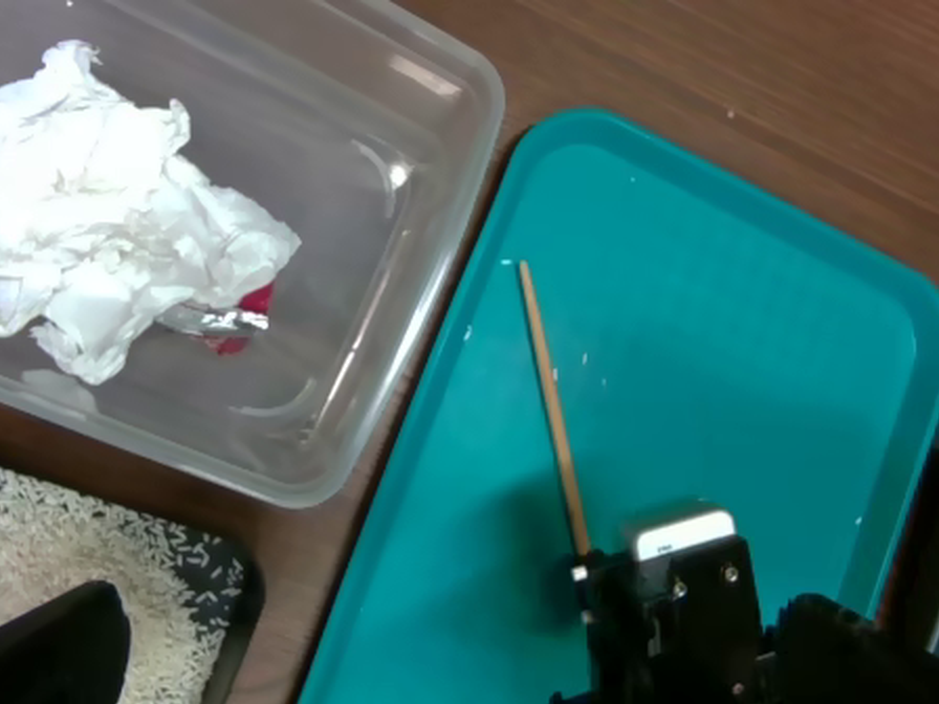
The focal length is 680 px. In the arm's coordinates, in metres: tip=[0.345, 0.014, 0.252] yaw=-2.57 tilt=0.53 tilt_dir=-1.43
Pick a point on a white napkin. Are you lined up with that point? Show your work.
White napkin: at (101, 237)
Going straight down, the gripper lands at: (349, 479)
Gap right in the image ≈ -0.097 m
Gap up in the image ≈ 0.093 m
Image right, in the arm's axes = (cos(yaw), sin(yaw)) = (cos(-2.57), sin(-2.57)) = (-0.841, -0.541)
Image up, in the arm's axes = (-sin(yaw), cos(yaw)) = (0.541, -0.841)
Move = gap right · image right + gap up · image up = -0.097 · (-0.841, -0.541) + 0.093 · (0.541, -0.841) = (0.132, -0.026) m
New position = tip + move = (0.345, 0.014) + (0.132, -0.026) = (0.477, -0.012) m
Distance to move = √(0.132² + (-0.026)²) = 0.135 m
Lined up (within 0.02 m)? 0.135 ≥ 0.02, so no
